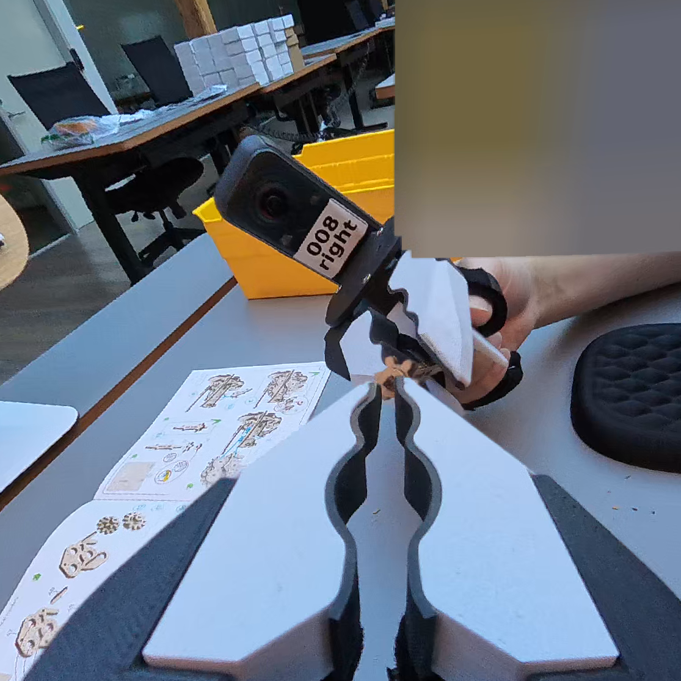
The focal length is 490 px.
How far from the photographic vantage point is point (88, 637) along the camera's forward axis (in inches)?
2.55

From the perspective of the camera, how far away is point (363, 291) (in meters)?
0.267

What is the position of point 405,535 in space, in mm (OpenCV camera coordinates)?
(36, 109, 256)

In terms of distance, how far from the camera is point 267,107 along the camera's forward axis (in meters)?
3.273

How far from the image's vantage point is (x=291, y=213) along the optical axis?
28.6 centimetres

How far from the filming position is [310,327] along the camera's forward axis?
48.9 cm

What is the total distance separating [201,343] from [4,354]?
2.751 metres

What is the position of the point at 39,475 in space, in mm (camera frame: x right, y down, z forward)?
(-234, 110, 400)

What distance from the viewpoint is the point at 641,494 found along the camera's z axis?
0.236 m

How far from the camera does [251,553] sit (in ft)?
0.252

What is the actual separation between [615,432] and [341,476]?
0.742 ft

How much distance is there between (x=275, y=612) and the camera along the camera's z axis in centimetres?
6.6

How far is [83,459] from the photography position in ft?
1.316

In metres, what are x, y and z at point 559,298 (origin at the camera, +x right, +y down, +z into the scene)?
(0.151, -0.027, 0.334)
